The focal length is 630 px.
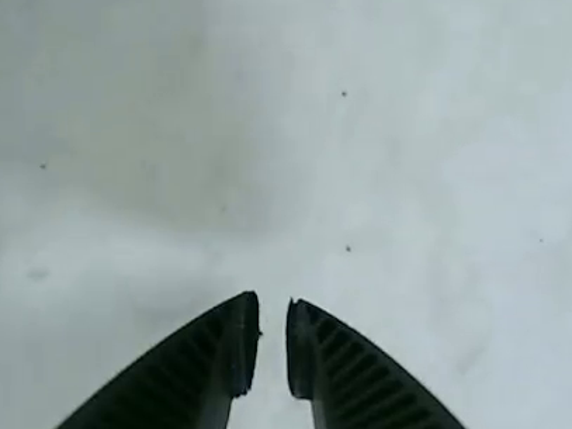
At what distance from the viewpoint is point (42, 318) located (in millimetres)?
160

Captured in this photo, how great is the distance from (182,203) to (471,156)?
7.0 cm

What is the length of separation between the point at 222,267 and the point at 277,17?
60mm

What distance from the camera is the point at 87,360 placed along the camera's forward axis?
6.47 inches

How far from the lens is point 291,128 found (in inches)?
5.84

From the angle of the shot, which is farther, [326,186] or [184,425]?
[326,186]

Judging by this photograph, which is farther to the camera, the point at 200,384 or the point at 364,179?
the point at 364,179

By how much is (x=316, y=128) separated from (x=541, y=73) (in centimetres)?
5.2

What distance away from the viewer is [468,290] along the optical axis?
159mm

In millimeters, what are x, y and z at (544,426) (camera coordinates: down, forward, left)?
(58, 170, -71)

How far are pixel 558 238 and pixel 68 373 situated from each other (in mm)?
130

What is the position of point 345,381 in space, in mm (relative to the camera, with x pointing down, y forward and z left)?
(29, 109, -10)

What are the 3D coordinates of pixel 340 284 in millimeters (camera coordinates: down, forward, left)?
(18, 159, -14)

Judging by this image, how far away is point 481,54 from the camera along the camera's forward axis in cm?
14.3

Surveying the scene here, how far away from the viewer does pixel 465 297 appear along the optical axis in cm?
15.9

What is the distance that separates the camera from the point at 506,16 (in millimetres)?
141

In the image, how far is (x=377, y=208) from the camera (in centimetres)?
15.4

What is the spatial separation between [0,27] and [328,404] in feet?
0.342

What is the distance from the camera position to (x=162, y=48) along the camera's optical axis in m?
0.142

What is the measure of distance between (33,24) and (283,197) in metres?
0.066
